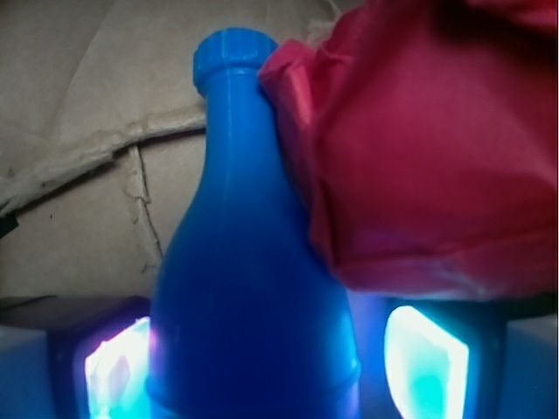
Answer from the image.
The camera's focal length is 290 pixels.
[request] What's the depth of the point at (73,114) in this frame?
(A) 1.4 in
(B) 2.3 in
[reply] B
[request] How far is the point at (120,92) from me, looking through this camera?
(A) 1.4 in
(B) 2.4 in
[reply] B
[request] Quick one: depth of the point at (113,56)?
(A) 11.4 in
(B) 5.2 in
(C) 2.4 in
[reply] C
